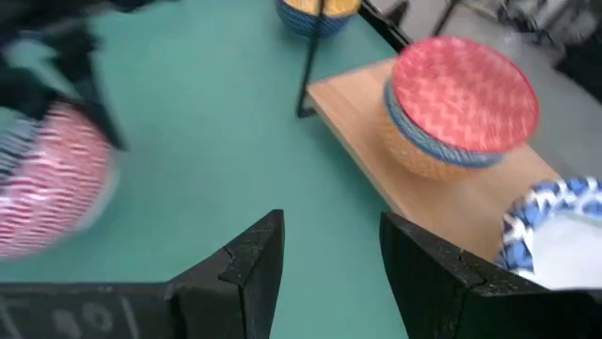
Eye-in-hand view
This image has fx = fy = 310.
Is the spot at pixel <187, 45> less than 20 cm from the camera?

no

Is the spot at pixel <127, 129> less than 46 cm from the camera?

yes

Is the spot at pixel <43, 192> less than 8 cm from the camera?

no

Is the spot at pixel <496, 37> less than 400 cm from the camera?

yes

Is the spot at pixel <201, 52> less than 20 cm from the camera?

no

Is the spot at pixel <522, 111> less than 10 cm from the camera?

no

